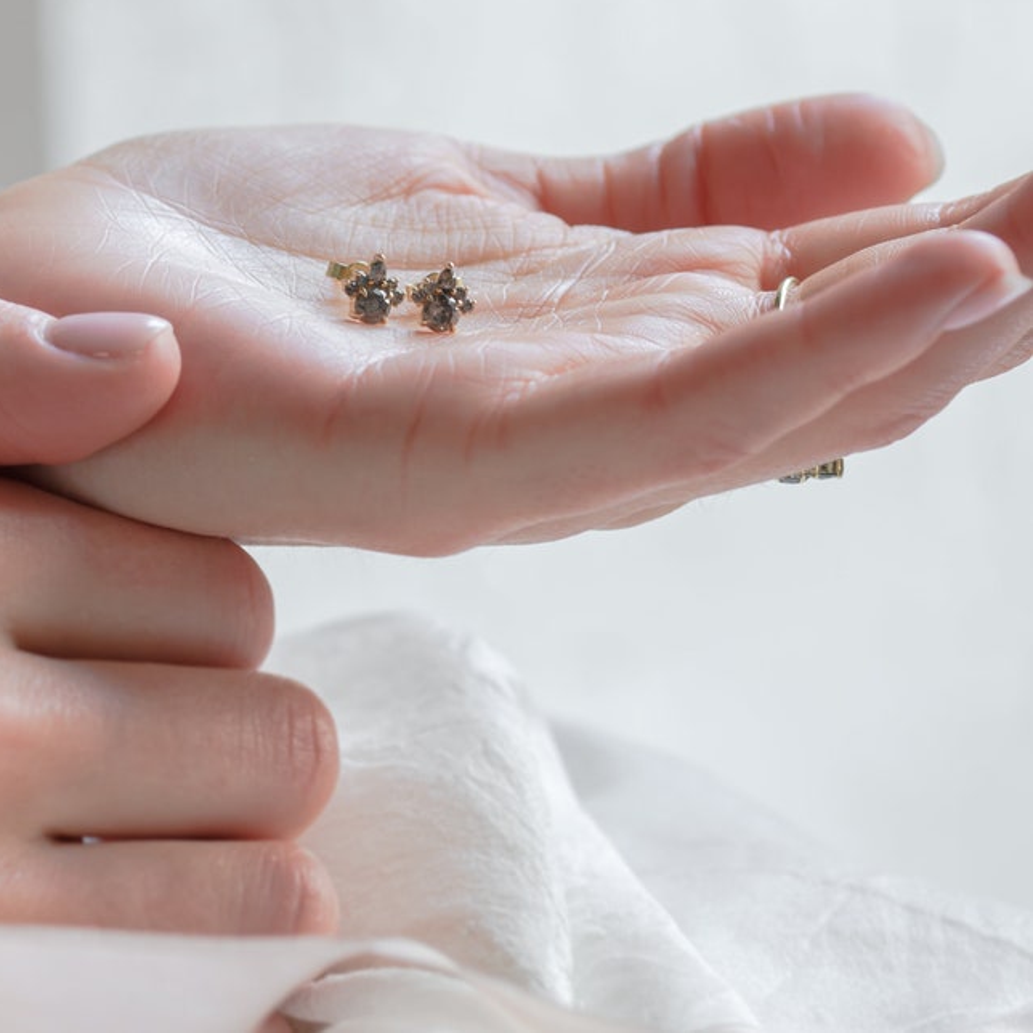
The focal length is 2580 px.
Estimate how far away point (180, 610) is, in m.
0.268
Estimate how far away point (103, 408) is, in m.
0.258
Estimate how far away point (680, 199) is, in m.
0.337
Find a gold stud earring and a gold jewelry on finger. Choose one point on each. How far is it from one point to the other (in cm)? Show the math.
Gold stud earring: at (368, 289), depth ≈ 28.4 cm
Gold jewelry on finger: at (820, 467), depth ≈ 27.0 cm
Offset across the image ≈ 5.1 cm
Depth offset = 28.4 − 27.0 = 1.4 cm
Straight-line distance = √(offset across the image² + depth offset²) = √(5.1² + 1.4²) = 5.3 cm
